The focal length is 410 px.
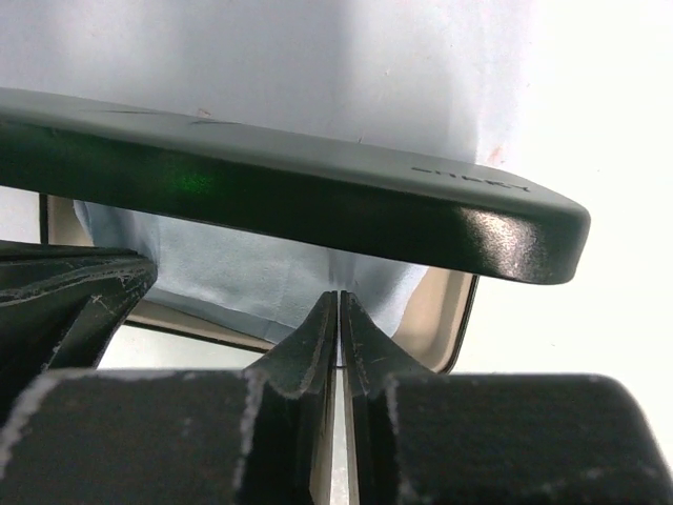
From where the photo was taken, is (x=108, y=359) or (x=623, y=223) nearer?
(x=623, y=223)

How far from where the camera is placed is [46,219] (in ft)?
0.52

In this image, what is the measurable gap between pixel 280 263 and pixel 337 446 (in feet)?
0.29

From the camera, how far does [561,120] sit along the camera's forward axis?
140 millimetres

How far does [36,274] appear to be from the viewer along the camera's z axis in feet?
0.36

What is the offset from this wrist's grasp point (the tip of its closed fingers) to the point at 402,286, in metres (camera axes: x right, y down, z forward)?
(0.024, -0.005, 0.004)

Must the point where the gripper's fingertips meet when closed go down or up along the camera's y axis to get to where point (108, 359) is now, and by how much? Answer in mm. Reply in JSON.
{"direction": "down", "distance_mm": 30}

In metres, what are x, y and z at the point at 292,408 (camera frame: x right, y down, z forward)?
(-0.005, 0.016, 0.044)

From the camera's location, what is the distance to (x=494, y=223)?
7.1 cm

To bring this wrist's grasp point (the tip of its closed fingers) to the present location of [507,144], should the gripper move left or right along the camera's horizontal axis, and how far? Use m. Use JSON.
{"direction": "right", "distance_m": 0.060}

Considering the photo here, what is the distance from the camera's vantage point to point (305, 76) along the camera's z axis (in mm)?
146

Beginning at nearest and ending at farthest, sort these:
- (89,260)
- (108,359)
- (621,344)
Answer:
(89,260) < (621,344) < (108,359)

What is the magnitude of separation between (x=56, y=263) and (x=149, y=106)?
69mm

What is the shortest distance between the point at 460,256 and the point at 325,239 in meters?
0.02

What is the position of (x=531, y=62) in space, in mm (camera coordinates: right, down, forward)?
(64, -65, 137)

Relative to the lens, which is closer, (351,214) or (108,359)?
(351,214)

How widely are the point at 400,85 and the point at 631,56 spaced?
0.08m

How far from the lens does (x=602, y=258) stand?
0.493 feet

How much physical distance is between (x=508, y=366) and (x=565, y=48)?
117mm

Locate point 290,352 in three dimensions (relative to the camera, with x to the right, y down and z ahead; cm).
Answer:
(-1.1, 2.2, 9.1)

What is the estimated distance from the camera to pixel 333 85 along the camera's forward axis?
146 millimetres

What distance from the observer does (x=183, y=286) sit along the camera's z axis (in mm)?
169

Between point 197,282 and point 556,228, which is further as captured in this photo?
point 197,282

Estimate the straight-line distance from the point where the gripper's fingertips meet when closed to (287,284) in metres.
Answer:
0.03

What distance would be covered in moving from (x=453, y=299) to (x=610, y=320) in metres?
0.06

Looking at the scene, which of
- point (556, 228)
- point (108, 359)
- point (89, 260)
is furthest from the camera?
point (108, 359)

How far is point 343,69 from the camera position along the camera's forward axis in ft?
0.47
